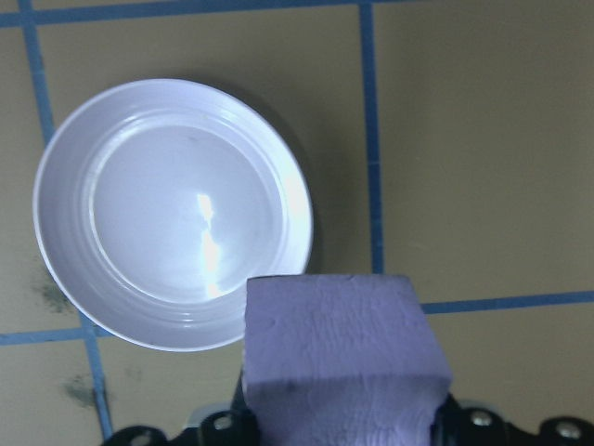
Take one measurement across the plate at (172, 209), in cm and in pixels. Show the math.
Physical span: about 18.9 cm
Opposite edges: (78, 308), (260, 116)
Span in pixels = sqrt((260 - 78)^2 + (308 - 116)^2) = 265 px
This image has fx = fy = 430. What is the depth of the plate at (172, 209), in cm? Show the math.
Distance = focal length * physical span / span in pixels = 430 * 18.9 / 265 = 30.7 cm
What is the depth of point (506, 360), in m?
0.36
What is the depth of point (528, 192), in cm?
33.2
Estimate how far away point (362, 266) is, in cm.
34.2
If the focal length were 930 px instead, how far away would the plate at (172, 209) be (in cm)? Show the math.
Distance = focal length * physical span / span in pixels = 930 * 18.9 / 265 = 66.3 cm
